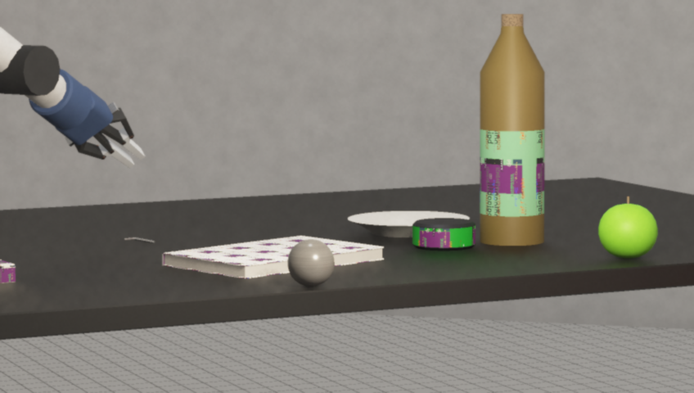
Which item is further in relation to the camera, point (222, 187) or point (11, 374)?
point (222, 187)

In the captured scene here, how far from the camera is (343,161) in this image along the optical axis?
6394 millimetres

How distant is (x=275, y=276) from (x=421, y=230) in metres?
0.30

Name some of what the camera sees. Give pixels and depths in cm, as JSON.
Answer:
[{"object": "book", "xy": [263, 256], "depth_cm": 284.8}, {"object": "plate", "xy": [396, 221], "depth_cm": 325.6}]

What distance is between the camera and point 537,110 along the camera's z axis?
304.8cm

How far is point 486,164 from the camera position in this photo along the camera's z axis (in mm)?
3062

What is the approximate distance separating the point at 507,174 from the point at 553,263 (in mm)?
201

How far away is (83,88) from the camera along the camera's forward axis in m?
3.09

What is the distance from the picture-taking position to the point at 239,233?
10.508ft

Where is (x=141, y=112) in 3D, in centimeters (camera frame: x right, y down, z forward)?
(-59.6, -24.4, 656.9)

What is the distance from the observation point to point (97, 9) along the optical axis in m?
6.58

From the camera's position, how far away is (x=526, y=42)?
3056 millimetres

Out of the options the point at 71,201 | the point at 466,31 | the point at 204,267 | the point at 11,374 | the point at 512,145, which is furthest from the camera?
the point at 71,201

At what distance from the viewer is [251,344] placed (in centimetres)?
595.5

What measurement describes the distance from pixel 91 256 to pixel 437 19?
3.39 meters

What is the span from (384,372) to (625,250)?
8.803ft

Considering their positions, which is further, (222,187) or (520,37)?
(222,187)

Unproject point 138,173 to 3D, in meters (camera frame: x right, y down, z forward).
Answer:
(-0.608, -0.066, 6.593)
